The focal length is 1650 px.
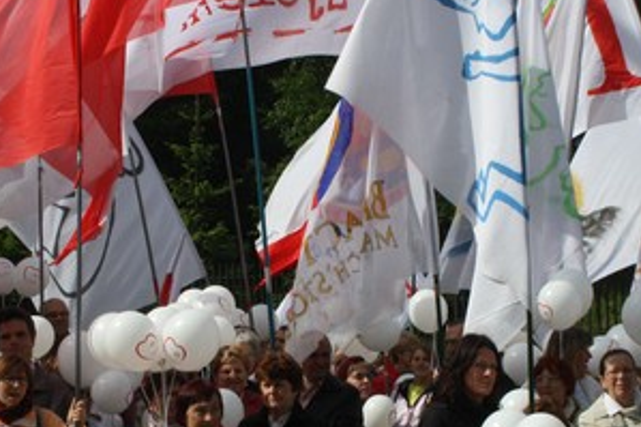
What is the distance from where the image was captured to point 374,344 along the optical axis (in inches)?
417

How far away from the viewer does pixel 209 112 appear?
33774mm

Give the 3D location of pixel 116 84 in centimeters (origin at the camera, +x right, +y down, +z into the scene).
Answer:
(-107, -67, 865)

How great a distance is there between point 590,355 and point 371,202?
5.55 ft

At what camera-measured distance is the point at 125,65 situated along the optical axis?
9.14m

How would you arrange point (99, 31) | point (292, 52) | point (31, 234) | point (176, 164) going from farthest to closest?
1. point (176, 164)
2. point (31, 234)
3. point (292, 52)
4. point (99, 31)

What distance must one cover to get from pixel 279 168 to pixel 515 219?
29.9m

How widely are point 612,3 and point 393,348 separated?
303cm

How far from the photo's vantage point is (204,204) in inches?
1263

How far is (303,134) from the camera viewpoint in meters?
30.5

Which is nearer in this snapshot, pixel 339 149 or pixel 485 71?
pixel 485 71

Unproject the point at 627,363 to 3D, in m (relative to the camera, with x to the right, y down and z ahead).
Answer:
(1.42, 0.70, 7.65)

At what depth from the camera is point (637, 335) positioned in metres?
9.04

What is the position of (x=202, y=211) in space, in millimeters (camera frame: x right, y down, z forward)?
(-2311, -42, 32269)

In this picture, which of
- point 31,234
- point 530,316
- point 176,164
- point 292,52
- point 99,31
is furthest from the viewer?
point 176,164

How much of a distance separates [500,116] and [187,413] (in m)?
1.93

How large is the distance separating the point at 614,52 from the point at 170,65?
11.7 ft

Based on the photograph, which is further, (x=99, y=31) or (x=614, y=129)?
(x=614, y=129)

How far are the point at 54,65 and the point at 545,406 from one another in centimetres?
291

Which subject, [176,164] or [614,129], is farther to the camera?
[176,164]

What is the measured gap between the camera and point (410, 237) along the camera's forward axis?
31.8 ft

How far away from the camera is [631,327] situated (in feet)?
29.6

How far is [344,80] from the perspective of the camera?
772cm
